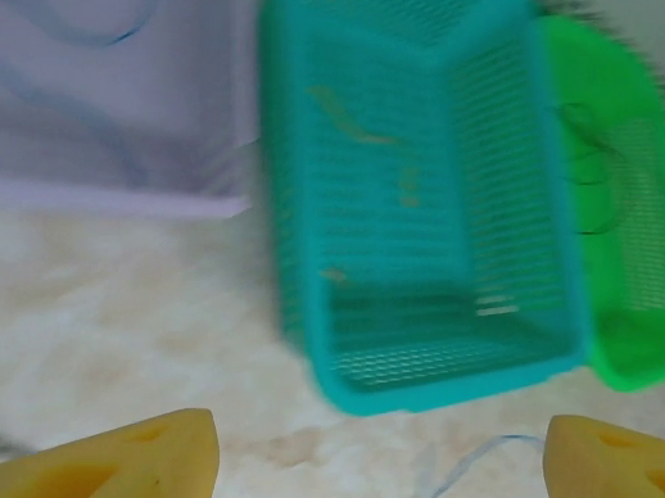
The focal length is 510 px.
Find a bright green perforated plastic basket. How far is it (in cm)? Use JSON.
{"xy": [645, 271], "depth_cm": 62.4}
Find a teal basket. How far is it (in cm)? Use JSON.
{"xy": [430, 277], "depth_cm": 45.7}
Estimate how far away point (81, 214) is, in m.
0.302
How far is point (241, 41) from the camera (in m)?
0.299
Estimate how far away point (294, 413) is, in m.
0.359
